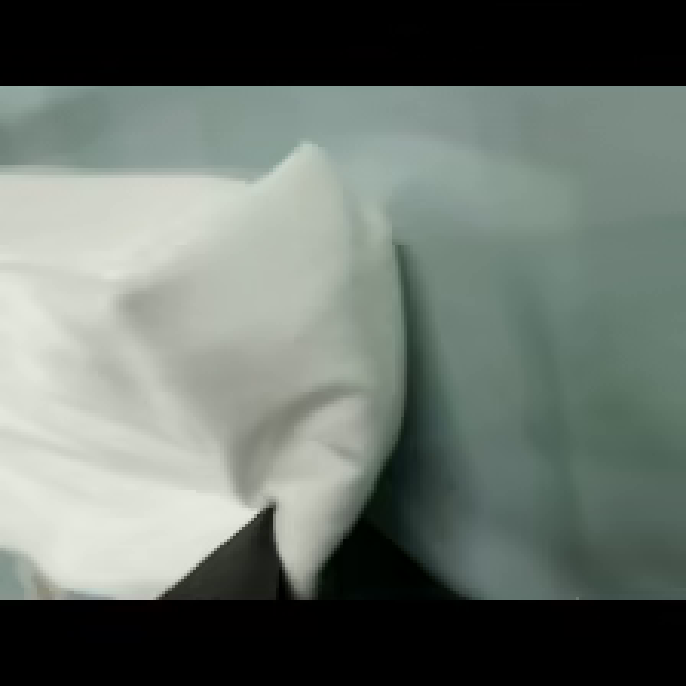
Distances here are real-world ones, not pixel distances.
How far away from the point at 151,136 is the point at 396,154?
3.46 inches

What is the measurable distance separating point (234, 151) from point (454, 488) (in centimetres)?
9.0

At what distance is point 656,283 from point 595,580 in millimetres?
56

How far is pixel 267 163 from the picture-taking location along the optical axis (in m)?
0.15

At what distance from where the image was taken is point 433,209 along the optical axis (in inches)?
4.82

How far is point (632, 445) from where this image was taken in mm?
110

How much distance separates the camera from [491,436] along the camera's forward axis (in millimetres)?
132

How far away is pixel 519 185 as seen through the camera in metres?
0.11

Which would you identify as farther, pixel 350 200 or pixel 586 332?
pixel 350 200

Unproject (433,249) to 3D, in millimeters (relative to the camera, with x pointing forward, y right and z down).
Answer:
(126, 24, -24)

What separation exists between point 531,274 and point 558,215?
1.1cm

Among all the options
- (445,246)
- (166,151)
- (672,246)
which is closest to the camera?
(672,246)

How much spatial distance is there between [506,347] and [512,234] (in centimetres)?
2.0

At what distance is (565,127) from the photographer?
0.10m

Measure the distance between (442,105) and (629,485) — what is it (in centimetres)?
6.8

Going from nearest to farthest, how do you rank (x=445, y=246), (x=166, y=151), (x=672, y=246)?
(x=672, y=246) < (x=445, y=246) < (x=166, y=151)

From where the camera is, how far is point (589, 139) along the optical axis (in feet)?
0.32

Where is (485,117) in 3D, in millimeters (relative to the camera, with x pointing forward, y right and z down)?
(108, 29, -41)

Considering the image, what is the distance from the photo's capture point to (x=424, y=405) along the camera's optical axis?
142 millimetres

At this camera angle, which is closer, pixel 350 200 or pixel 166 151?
pixel 350 200

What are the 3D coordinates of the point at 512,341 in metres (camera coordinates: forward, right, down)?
(0.120, 0.037, -0.007)

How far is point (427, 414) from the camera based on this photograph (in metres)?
0.14

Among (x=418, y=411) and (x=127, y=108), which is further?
(x=127, y=108)
